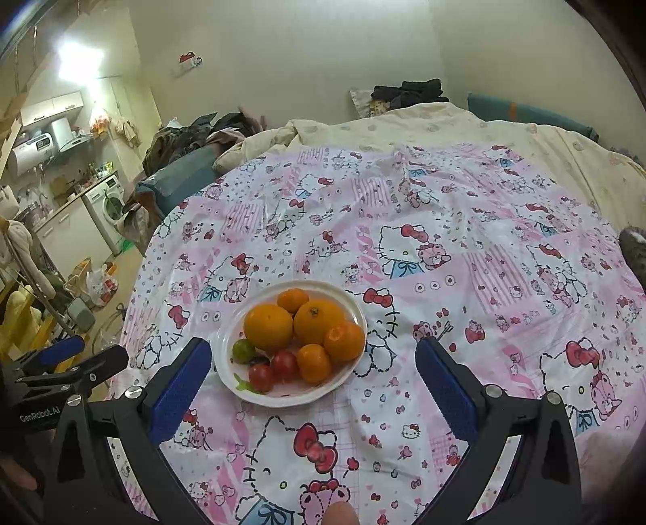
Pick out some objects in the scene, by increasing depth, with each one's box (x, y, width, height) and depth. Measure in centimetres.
- orange fruit: [323, 321, 42, 41]; 24.7 cm
- orange fruit: [296, 344, 35, 40]; 24.9 cm
- white plate: [210, 280, 157, 127]; 25.1 cm
- red tomato: [248, 364, 27, 29]; 25.7 cm
- red tomato: [271, 350, 29, 32]; 26.8 cm
- orange fruit: [294, 300, 50, 45]; 28.1 cm
- orange fruit: [243, 304, 50, 49]; 28.9 cm
- green fruit: [232, 338, 24, 26]; 29.5 cm
- orange fruit: [277, 288, 32, 27]; 33.4 cm
- white washing machine: [82, 174, 42, 81]; 191.5 cm

